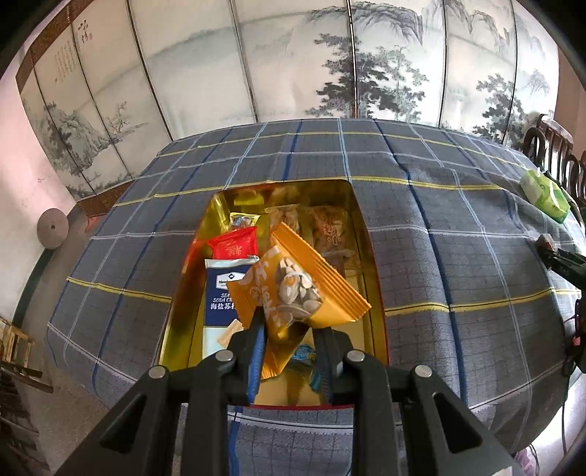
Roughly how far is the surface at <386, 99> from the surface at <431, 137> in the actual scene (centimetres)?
About 56.5cm.
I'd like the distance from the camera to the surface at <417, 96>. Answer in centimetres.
About 76.3cm.
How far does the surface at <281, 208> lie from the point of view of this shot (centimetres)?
About 28.1cm.
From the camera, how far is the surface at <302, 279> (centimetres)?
About 10.2cm.
